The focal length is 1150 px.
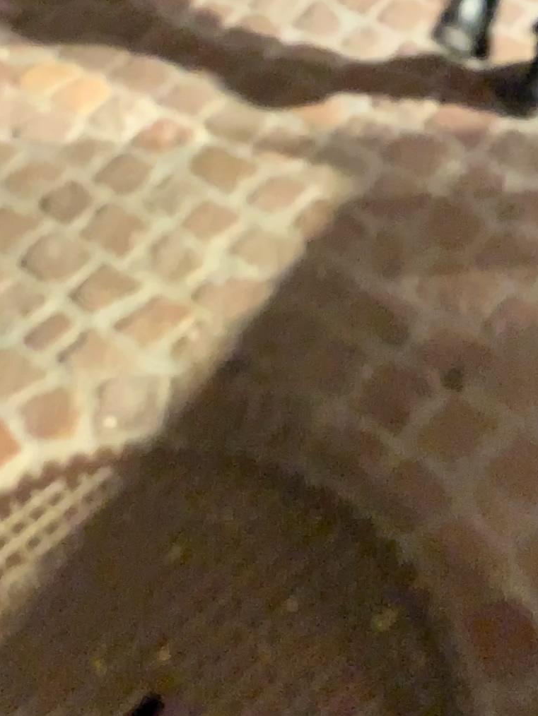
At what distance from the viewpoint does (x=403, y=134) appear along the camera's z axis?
6.35ft

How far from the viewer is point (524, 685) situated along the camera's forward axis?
1.32 metres

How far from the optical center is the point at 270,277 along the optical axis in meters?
1.72

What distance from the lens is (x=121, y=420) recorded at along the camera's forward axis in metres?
1.56

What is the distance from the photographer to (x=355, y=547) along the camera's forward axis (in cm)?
143

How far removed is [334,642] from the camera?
4.44 feet

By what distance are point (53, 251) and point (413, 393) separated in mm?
599

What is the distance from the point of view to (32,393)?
5.21ft

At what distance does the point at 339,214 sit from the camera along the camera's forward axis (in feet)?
5.94

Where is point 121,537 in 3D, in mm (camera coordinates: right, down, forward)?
(-184, 224, 1444)

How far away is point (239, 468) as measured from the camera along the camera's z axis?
4.95ft

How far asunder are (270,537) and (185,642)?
6.7 inches

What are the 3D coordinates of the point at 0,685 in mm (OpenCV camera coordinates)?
(-308, 374, 1323)

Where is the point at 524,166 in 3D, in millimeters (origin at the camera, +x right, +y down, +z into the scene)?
(417, -314, 1889)

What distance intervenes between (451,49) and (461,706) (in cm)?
104
